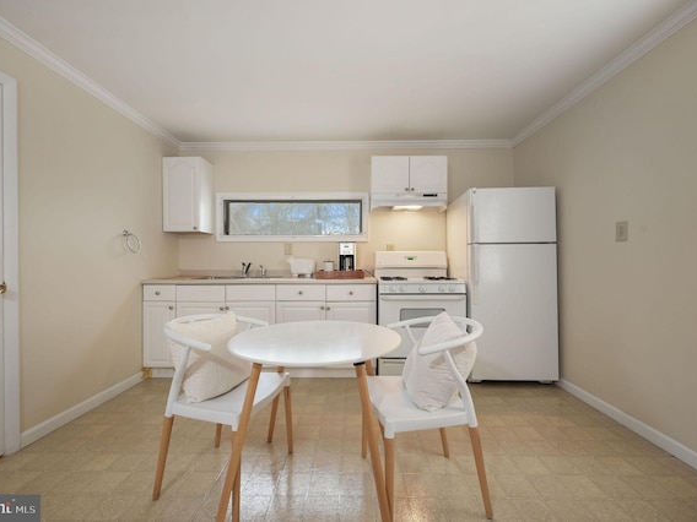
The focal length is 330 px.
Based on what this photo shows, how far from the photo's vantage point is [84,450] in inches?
75.8

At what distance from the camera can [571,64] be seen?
226 centimetres

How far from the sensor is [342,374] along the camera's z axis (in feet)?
10.2

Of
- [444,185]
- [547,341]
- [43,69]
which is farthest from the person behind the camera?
[444,185]

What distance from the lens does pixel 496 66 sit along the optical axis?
2.28 metres

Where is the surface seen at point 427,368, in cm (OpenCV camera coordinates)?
(34, 46, 141)

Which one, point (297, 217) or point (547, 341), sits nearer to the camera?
point (547, 341)

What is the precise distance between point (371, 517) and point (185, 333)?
3.70 feet

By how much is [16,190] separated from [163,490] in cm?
184

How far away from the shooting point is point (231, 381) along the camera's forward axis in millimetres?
1594

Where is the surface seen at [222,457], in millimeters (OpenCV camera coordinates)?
(-696, 1090, 1842)

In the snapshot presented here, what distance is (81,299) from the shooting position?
2.39m

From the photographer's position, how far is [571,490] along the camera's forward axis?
1583 millimetres

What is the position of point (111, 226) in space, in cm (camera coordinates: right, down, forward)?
(-191, -28, 267)

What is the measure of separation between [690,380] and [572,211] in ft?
4.59

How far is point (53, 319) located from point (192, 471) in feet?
4.57

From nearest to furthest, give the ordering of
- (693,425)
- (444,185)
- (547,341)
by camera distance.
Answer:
(693,425)
(547,341)
(444,185)

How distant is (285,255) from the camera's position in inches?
147

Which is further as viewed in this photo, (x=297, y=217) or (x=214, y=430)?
(x=297, y=217)

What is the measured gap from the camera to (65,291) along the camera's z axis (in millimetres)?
2258

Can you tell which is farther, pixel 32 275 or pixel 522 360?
pixel 522 360

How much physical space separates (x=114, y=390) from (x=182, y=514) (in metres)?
1.72

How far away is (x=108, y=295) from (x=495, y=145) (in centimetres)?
400
